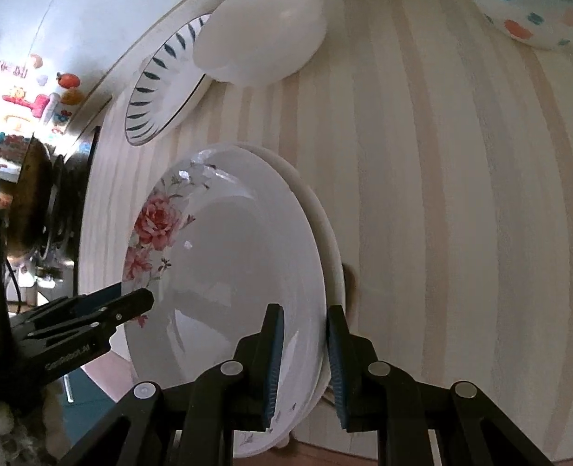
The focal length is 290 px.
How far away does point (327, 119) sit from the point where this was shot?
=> 178mm
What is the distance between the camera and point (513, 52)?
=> 109mm
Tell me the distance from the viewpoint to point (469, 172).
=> 126mm
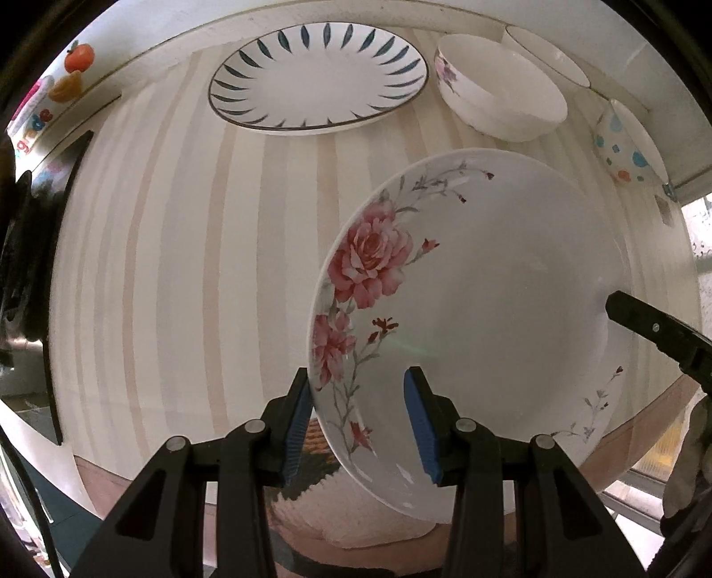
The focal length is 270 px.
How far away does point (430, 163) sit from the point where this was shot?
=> 114mm
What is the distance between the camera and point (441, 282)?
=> 158mm
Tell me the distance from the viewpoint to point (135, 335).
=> 179mm
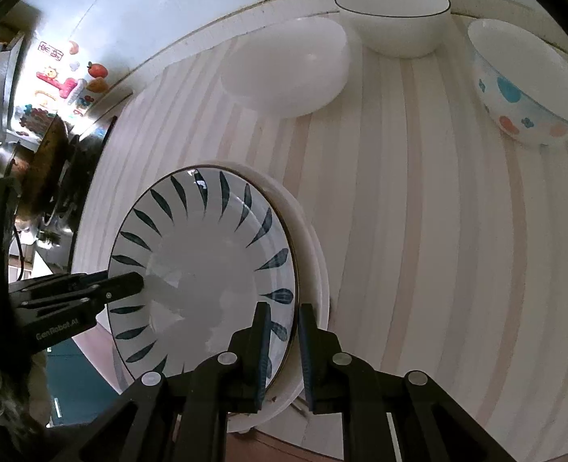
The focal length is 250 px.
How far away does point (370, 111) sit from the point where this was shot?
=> 177mm
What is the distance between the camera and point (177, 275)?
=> 166mm
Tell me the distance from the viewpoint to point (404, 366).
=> 126mm
